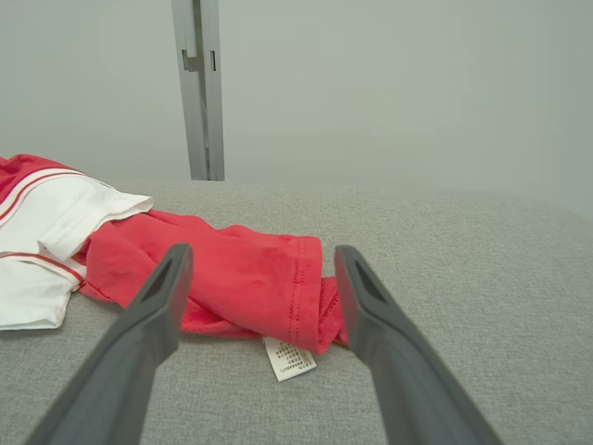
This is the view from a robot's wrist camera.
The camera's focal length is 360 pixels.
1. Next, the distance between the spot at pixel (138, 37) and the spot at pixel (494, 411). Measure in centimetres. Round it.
About 74 cm.
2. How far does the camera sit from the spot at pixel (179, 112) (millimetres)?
Approximately 706 mm.
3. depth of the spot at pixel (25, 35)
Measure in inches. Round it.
About 24 in from the camera.
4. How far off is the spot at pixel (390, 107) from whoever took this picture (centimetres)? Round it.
Depth: 74 cm.
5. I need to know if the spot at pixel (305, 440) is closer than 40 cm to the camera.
yes
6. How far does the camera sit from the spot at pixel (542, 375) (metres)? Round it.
About 0.24 m.
